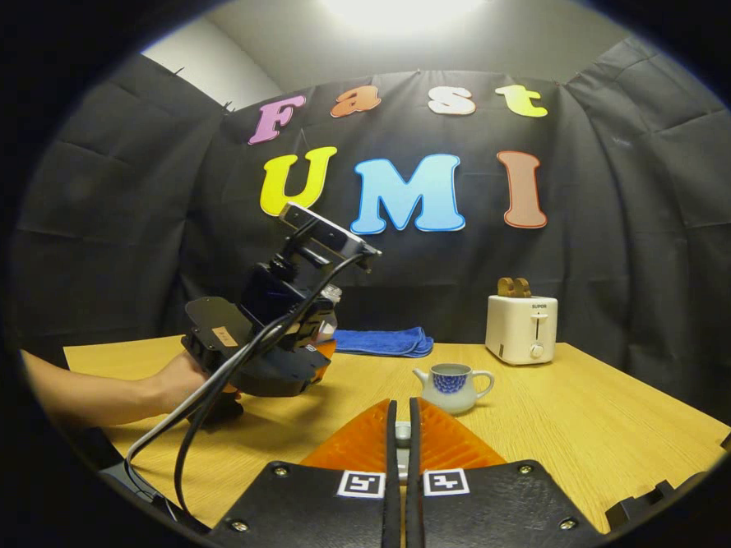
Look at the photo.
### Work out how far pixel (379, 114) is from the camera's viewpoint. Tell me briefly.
In camera coordinates, pixel (379, 114) has a depth of 872 millimetres.

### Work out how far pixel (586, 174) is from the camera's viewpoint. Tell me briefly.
In camera coordinates, pixel (586, 174) has a depth of 606 millimetres.

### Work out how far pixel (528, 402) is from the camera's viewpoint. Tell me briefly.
In camera coordinates, pixel (528, 402) has a depth of 289 millimetres.

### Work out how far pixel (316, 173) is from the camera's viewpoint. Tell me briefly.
In camera coordinates, pixel (316, 173) has a depth of 879 millimetres.

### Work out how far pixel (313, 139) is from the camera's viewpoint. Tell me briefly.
In camera coordinates, pixel (313, 139) has a depth of 929 millimetres.

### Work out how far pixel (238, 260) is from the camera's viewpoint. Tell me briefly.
In camera coordinates, pixel (238, 260) has a depth of 883 millimetres.

